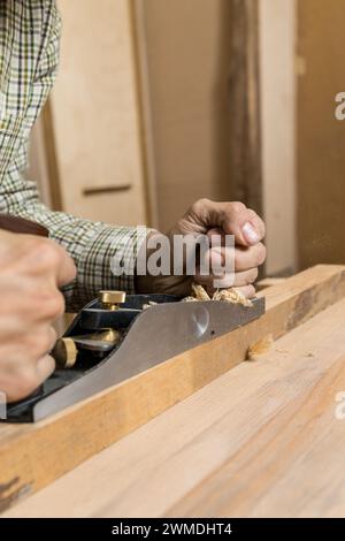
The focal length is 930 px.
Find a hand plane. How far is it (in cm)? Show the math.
Position in the image: (125, 344)
Opposite edges: (8, 404), (263, 298)
Size in the image = √((263 − 8)² + (404 − 298)²) = 276 px
True size ≈ 25.0 cm
Distance = focal length × true size / size in the image = 930 × 25.0 / 276 = 84.2 cm
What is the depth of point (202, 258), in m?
1.041
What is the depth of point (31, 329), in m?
0.722
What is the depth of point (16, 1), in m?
1.133
